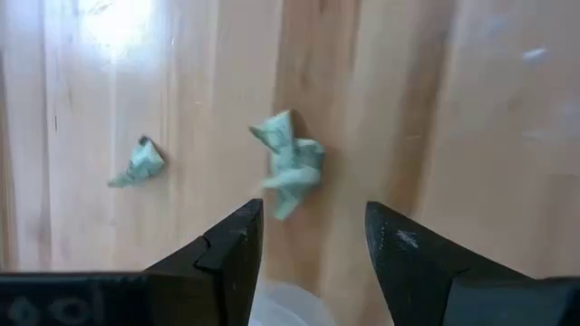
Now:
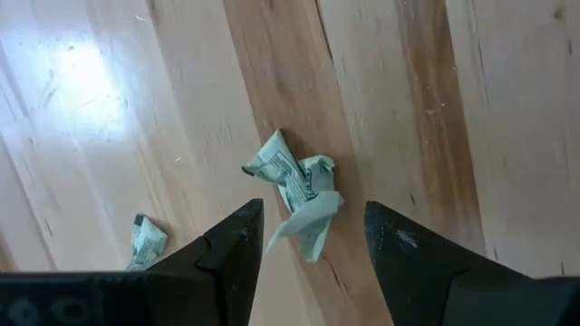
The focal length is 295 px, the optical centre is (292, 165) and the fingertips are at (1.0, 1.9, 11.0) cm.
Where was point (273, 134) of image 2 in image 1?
[284, 111]
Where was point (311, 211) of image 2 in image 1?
[292, 178]
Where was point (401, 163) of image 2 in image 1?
[373, 168]
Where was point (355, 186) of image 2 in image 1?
[333, 173]
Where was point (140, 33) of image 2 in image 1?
out of view
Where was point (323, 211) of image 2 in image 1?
[302, 182]
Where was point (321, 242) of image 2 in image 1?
[291, 205]
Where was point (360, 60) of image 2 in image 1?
[372, 80]
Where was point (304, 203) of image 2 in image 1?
[288, 171]
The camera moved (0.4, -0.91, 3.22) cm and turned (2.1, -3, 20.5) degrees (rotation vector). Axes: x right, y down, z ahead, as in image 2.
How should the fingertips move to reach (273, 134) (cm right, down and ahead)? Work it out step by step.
Match in image 1: (284, 111)
Lens distortion: small
Without the rotation = (284, 111) rotated by (-2.1, 3, -20.5) degrees = (283, 125)
Parallax in x = 283 − 273 = 10 px
Pixels from centre = 283 − 292 = -9 px
Depth = (focal length × move right − pixels from centre × move ahead) / parallax = (295 × 0.4 − (-9) × 3.22) / 10 = (118 − (-28.98)) / 10 = 146.98 / 10 = 14.7 cm
Right of the camera = (x − centre x) × depth / focal length = (273 − 292) × 14.7 / 295 = -0.9 cm
Down from the camera = (y − centre y) × depth / focal length = (134 − 165) × 14.7 / 295 = -1.5 cm
Offset = (right, down, depth) − fingertips = (-0.9, -1.5, 14.7) − (1.0, 1.9, 11.0) = (-1.9, -3.4, 3.7) cm
Between the fingers? no
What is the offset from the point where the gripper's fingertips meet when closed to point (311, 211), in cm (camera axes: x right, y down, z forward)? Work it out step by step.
Match in image 1: (292, 178)
Lens distortion: small
Without the rotation = (292, 178) rotated by (-2.1, 3, -20.5) degrees = (314, 185)
Parallax in y = 185 − 211 = -26 px
Pixels from centre = 185 − 165 = 20 px
Depth = (focal length × move down − pixels from centre × move ahead) / parallax = (295 × (-0.91) − 20 × 3.22) / (-26) = (-268.45 − 64.4) / (-26) = -332.85 / (-26) = 12.8 cm
Right of the camera = (x − centre x) × depth / focal length = (311 − 292) × 12.8 / 295 = 0.8 cm
Down from the camera = (y − centre y) × depth / focal length = (211 − 165) × 12.8 / 295 = 2.0 cm
Offset = (right, down, depth) − fingertips = (0.8, 2.0, 12.8) − (1.0, 1.9, 11.0) = (-0.2, 0.1, 1.8) cm
Between the fingers? no
